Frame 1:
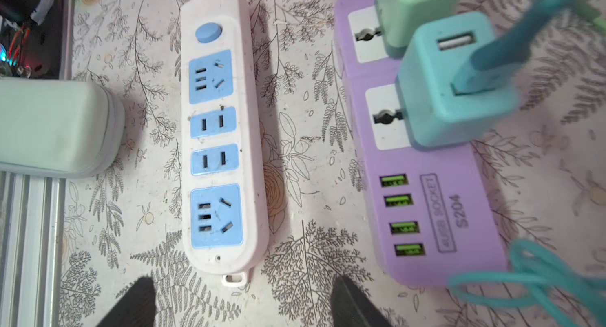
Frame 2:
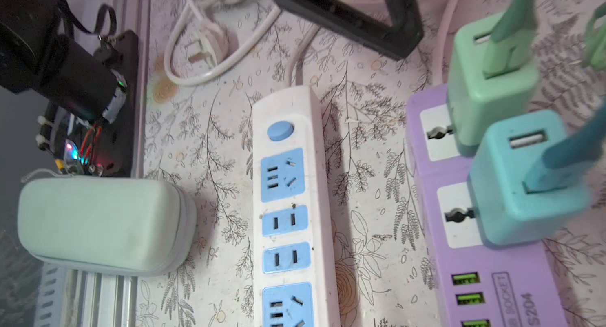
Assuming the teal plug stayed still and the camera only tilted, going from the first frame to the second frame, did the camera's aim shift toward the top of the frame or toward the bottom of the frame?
toward the top of the frame
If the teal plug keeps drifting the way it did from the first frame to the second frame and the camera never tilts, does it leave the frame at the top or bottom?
bottom
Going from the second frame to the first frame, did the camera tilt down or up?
down
